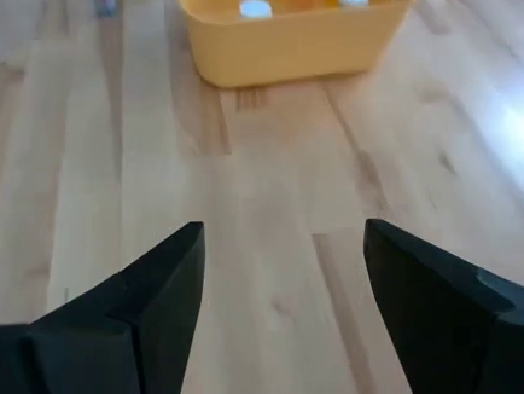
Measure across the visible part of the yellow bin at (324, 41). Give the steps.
Actual size ≈ 17.2 cm
Edges: (187, 22), (401, 22)
Size in pixels = 401 - 187 = 214 px
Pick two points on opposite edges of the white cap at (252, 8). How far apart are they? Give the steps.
Actual size ≈ 2.6 cm
Edges: (239, 8), (271, 8)
Size in pixels = 271 - 239 = 32 px
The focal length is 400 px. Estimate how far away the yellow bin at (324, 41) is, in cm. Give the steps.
Depth = focal length * actual size / size in pixels = 400 * 17.2 / 214 = 32.1 cm
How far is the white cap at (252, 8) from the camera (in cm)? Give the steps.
Depth = focal length * actual size / size in pixels = 400 * 2.6 / 32 = 32.5 cm
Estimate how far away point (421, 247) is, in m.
0.087
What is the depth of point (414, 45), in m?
0.407
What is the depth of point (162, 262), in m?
0.079
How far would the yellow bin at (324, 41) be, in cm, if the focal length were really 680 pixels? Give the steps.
Depth = focal length * actual size / size in pixels = 680 * 17.2 / 214 = 54.7 cm
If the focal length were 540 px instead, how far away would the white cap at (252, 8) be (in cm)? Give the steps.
Depth = focal length * actual size / size in pixels = 540 * 2.6 / 32 = 43.9 cm
